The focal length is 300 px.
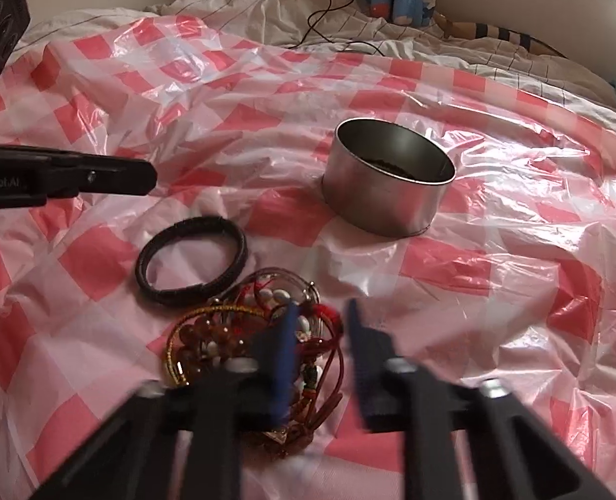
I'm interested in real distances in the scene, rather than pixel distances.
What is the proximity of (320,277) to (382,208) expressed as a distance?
6.7 cm

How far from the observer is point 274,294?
17.1cm

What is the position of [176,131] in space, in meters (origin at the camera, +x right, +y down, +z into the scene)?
(-0.139, -0.122, 0.278)

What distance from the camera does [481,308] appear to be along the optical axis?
0.494ft

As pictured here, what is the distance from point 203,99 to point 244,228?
9.71 inches

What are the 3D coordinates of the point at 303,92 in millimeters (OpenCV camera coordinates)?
(-7, -184, 321)

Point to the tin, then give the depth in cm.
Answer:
[386, 177], 18.5 cm

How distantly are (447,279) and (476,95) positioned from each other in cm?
39.1

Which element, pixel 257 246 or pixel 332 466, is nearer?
pixel 332 466

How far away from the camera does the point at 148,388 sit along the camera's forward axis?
6.7 cm

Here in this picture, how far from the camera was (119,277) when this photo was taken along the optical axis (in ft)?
0.60

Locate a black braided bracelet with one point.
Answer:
(192, 259)

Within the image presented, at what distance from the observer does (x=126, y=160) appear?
13.1 centimetres

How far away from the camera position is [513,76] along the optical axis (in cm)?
46.3

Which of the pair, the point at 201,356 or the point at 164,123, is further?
the point at 164,123

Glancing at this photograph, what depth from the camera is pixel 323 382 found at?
14.1cm

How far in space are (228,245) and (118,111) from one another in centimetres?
25.8

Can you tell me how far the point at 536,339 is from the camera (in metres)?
0.14

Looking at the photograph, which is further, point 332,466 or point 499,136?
point 499,136
